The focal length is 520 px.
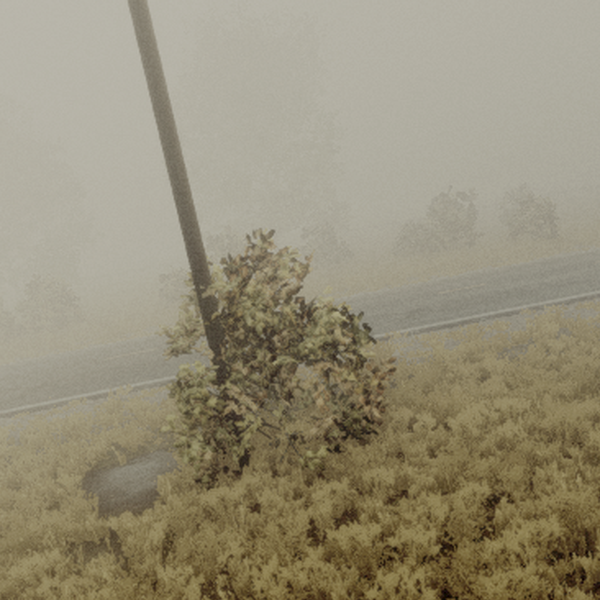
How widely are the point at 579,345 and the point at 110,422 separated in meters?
10.3

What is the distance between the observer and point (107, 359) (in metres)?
17.4

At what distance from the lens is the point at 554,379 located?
32.4 ft

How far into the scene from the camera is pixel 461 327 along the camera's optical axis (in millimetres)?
14521

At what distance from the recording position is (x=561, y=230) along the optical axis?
3176 centimetres

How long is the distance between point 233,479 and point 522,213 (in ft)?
81.4

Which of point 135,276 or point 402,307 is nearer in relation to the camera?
point 402,307

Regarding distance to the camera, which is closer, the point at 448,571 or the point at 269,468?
the point at 448,571

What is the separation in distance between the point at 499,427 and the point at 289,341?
3.45 m

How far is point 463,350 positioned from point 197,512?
7.17 meters

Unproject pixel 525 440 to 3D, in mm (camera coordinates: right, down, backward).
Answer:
(3208, 2020, -7270)

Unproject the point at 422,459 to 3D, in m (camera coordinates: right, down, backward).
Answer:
(1.85, 2.45, -7.70)

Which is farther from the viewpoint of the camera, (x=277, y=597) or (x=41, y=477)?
(x=41, y=477)

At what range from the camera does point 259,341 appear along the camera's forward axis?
26.3 ft

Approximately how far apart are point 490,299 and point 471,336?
437cm

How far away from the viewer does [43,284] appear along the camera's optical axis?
26.8 meters

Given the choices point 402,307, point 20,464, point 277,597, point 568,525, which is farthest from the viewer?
point 402,307

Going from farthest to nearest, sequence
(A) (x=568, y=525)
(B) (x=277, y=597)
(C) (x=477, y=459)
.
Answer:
(C) (x=477, y=459), (A) (x=568, y=525), (B) (x=277, y=597)

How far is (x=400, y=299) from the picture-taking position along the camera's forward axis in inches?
741

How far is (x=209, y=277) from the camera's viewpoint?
25.6 feet

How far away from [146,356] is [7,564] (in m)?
10.5

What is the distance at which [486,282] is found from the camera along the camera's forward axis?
19.0 meters
